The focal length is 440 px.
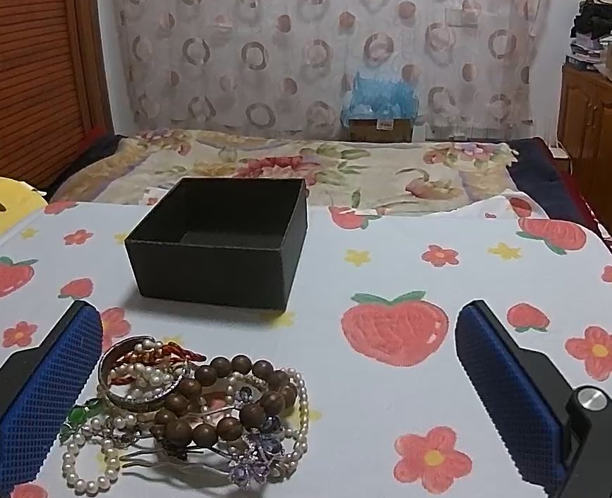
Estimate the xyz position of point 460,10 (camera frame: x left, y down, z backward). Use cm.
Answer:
(-77.9, -112.7, -179.4)

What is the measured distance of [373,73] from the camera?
2050mm

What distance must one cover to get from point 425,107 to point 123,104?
66.58 inches

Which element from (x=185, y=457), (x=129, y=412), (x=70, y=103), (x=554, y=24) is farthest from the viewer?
(x=554, y=24)

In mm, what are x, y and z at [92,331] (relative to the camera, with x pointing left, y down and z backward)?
(55, 23, -103)

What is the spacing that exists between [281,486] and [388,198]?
1.004 m

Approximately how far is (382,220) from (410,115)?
5.540 ft

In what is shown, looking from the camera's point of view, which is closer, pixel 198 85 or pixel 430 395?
pixel 430 395

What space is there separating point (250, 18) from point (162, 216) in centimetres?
193.6

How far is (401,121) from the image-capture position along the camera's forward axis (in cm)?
194.4

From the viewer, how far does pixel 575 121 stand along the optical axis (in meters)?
1.820

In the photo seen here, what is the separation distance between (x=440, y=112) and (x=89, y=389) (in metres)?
2.143

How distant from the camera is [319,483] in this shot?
21.3 cm

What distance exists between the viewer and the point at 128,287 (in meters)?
0.369

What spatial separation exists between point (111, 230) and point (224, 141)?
1.114 meters

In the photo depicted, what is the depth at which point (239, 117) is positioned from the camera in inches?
88.21

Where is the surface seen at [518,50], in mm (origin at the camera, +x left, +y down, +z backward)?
(-1082, -942, -1816)

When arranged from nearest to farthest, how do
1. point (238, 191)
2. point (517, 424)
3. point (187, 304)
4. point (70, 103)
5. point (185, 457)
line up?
point (517, 424), point (185, 457), point (187, 304), point (238, 191), point (70, 103)

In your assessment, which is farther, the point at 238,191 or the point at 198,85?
the point at 198,85

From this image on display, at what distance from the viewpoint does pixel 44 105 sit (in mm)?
1094

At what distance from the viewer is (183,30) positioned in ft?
6.624

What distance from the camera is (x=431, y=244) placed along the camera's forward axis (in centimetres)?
40.8

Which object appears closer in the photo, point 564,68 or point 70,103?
point 70,103
